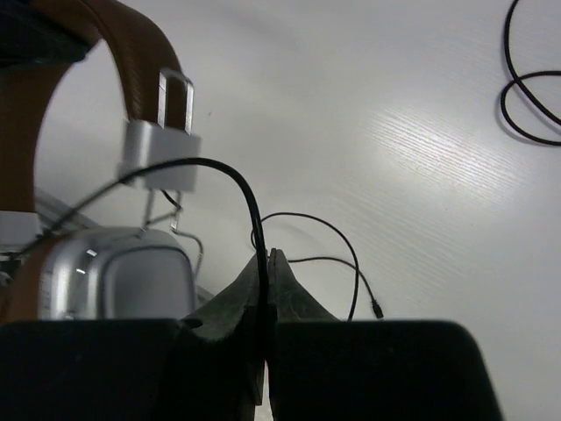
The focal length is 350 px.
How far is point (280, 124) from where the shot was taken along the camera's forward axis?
0.406 meters

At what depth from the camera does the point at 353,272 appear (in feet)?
1.285

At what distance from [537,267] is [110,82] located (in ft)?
1.786

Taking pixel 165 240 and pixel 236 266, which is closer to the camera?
pixel 165 240

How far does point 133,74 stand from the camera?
13.3 centimetres

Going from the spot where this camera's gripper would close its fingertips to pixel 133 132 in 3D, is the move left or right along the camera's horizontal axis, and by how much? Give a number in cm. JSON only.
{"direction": "left", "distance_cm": 5.0}

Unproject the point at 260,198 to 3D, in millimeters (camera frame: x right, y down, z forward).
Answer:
(-25, -17, 408)

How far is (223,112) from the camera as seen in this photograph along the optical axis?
41.6cm

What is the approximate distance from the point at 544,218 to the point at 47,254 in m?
0.434

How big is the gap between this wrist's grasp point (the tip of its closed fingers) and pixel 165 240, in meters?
0.048

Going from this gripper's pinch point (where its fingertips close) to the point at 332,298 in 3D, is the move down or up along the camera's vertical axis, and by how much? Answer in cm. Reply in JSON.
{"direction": "down", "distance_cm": 7.8}

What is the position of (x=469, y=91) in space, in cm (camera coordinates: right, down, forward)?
(20.5, -13.2, 37.5)

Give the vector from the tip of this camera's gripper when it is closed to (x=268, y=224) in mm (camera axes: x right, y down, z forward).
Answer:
(-10, -6, 258)

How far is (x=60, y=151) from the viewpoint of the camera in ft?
1.478

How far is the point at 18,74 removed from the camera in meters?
0.200

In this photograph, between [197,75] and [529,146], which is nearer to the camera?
[529,146]

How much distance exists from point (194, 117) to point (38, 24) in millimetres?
253

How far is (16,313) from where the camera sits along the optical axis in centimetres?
12.6

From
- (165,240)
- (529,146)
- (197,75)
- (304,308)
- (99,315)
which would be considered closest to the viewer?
(304,308)

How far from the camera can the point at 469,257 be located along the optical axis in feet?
1.224

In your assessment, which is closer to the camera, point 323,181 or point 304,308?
point 304,308

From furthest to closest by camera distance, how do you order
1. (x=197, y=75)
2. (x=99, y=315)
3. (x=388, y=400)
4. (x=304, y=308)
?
(x=197, y=75)
(x=99, y=315)
(x=304, y=308)
(x=388, y=400)

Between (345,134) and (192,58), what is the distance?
21.1 cm

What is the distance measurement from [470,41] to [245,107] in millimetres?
259

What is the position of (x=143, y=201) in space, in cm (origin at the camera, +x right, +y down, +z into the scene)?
(-17.4, -1.5, 43.2)

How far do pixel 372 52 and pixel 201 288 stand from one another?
1.118 ft

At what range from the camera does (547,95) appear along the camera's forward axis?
0.363 metres
